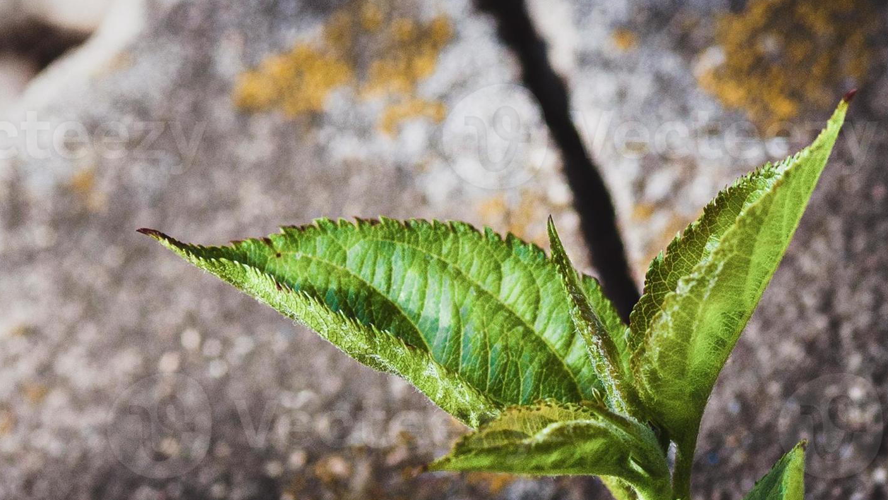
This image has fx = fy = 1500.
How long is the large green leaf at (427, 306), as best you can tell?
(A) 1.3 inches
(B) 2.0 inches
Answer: (B) 2.0 inches
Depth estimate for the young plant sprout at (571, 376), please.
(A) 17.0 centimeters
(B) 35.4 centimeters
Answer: (A) 17.0 centimeters
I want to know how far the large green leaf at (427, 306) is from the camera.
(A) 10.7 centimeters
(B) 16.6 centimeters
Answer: (B) 16.6 centimeters
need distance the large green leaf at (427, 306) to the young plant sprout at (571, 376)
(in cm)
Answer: 1.8 centimeters
